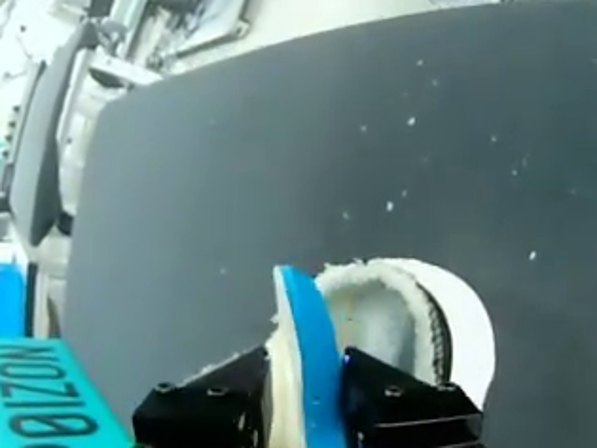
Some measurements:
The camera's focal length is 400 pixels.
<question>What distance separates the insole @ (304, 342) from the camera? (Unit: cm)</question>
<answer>I'd say 10.4 cm.</answer>
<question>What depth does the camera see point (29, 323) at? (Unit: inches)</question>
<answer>It's about 43.7 in away.</answer>
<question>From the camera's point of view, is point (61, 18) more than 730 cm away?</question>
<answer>no</answer>
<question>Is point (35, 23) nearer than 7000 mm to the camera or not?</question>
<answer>yes</answer>
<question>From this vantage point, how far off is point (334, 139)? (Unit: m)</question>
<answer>I'd say 0.218 m.</answer>
